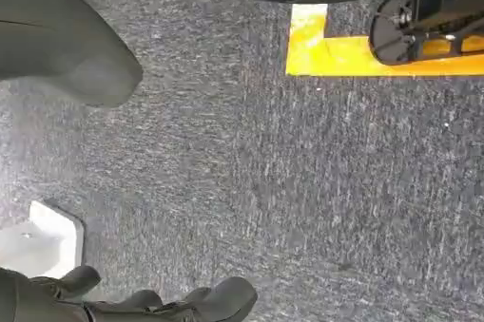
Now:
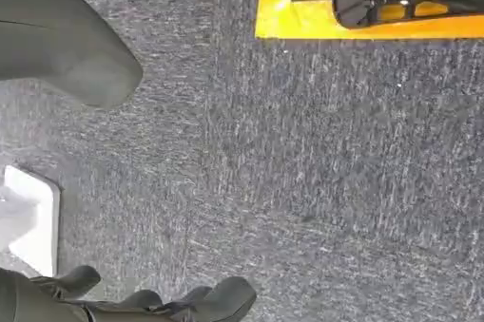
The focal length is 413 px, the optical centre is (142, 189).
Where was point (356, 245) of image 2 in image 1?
[401, 299]
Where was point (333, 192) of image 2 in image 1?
[373, 238]
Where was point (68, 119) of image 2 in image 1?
[94, 155]
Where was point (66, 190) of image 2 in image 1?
[89, 227]
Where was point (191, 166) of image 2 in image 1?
[218, 207]
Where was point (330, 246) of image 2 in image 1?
[371, 298]
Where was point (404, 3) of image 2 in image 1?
[450, 38]
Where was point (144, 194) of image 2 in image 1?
[168, 234]
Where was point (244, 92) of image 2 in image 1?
[275, 131]
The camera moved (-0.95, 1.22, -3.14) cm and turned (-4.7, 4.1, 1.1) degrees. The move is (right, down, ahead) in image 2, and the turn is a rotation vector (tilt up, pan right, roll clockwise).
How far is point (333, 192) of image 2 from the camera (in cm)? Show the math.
Same point in image 1: (373, 238)
Lens distortion: small
Without the rotation = (373, 238) rotated by (4.7, -4.1, -1.1) degrees = (335, 199)
Parallax in y = 199 - 192 = 7 px, too small to triangulate
Depth by eye ~ 70.1 cm
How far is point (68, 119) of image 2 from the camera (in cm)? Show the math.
Same point in image 1: (94, 155)
Lens distortion: small
Without the rotation = (94, 155) rotated by (4.7, -4.1, -1.1) degrees = (62, 121)
Parallax in x = 62 - 68 = -6 px, too small to triangulate
Depth by eye ~ 112.5 cm
